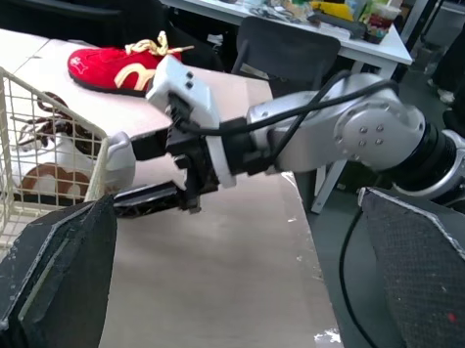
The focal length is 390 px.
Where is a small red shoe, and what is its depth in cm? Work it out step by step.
Position in the image: (114, 70)
Edge pixels: (127, 45), (138, 95)
Apparent size = sqrt((138 - 127)^2 + (95 - 45)^2) = 51 px
Real size ≈ 7.0 cm
Distance = focal length * real size / apparent size = 390 * 7.0 / 51 = 53.5 cm
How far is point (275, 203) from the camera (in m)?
0.407
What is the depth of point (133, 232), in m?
0.334
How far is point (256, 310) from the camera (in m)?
0.297
